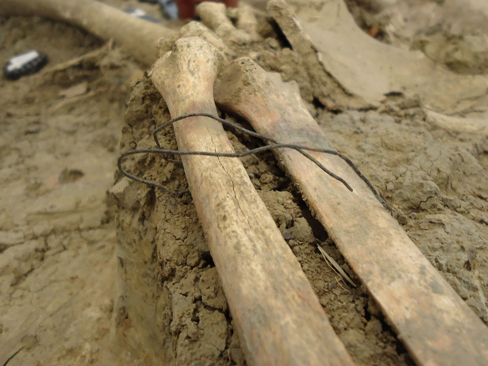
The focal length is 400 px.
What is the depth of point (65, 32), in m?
0.280
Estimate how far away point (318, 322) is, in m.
0.098
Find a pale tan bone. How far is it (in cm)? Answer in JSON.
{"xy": [77, 15], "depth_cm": 25.5}
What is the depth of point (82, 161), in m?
0.220
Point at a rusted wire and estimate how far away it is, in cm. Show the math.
Location: (242, 154)
Opposite edges: (120, 154), (369, 181)
Apparent size = √((369 − 120)² + (181 − 154)²) = 250 px
True size ≈ 7.6 cm
Depth = focal length × true size / apparent size = 400 × 7.6 / 250 = 12.2 cm
